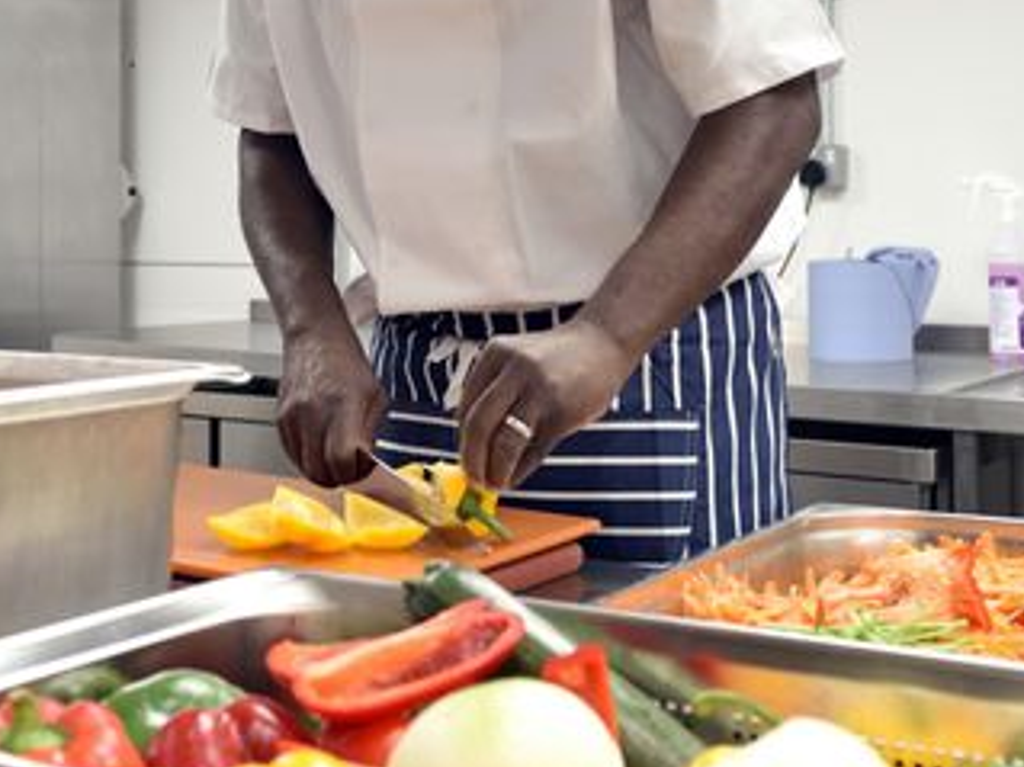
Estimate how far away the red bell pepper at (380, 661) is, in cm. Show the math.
Opposite edges: (278, 685), (524, 626)
Actual size: about 11.5 cm
Size in the image = sqrt((524 - 278)^2 + (685 - 626)^2) = 253 px
Focal length: about 1670 px
Distance = focal length * actual size / size in the image = 1670 * 11.5 / 253 = 75.9 cm
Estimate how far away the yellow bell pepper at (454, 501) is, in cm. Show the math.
Opposite edges: (400, 468), (509, 536)
Actual size: about 10.8 cm
Size in the image = sqrt((509 - 400)^2 + (536 - 468)^2) = 128 px
Distance = focal length * actual size / size in the image = 1670 * 10.8 / 128 = 140.9 cm
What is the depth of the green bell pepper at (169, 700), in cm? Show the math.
Opposite edges: (133, 741), (235, 684)
Actual size: about 5.3 cm
Size in the image = sqrt((235 - 133)^2 + (741 - 684)^2) = 117 px
Distance = focal length * actual size / size in the image = 1670 * 5.3 / 117 = 75.6 cm
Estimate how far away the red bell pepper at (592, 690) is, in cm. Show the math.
Opposite edges: (540, 668), (617, 733)
Actual size: about 4.2 cm
Size in the image = sqrt((617 - 540)^2 + (733 - 668)^2) = 101 px
Distance = focal length * actual size / size in the image = 1670 * 4.2 / 101 = 69.4 cm
